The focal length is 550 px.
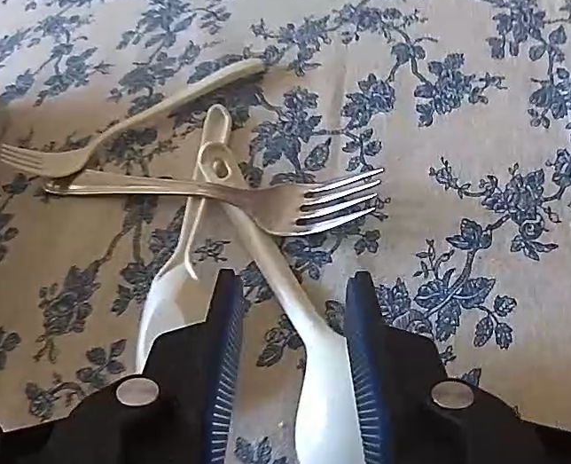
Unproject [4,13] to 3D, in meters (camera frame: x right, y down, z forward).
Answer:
(-0.240, -0.177, 0.392)

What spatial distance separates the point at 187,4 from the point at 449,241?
243 mm

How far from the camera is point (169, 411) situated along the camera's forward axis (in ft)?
0.257

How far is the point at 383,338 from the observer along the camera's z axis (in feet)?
0.336

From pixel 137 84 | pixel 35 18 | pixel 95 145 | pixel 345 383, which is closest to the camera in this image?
pixel 345 383

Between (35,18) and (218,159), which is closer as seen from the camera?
(218,159)

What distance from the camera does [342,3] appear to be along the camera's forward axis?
31.3 cm

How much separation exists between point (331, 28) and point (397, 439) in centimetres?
27.0

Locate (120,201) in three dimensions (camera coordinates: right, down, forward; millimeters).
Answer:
(-80, -13, 255)

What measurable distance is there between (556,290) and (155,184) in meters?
0.182

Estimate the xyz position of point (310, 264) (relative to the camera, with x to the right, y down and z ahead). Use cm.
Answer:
(1.0, 1.3, 21.9)

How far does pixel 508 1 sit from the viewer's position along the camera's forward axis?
293 millimetres

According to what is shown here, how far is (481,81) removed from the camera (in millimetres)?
259

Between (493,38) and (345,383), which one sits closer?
(345,383)

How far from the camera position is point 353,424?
0.523ft

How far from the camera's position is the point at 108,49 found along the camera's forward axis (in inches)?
12.97

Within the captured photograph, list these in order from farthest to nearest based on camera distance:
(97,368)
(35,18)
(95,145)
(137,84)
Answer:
(35,18) → (137,84) → (95,145) → (97,368)

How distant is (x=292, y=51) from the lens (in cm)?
29.6

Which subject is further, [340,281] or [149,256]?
[149,256]

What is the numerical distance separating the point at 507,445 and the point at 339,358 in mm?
103

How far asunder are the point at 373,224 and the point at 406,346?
127mm

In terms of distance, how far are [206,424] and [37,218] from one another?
21.5cm

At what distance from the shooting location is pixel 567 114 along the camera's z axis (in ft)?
0.780
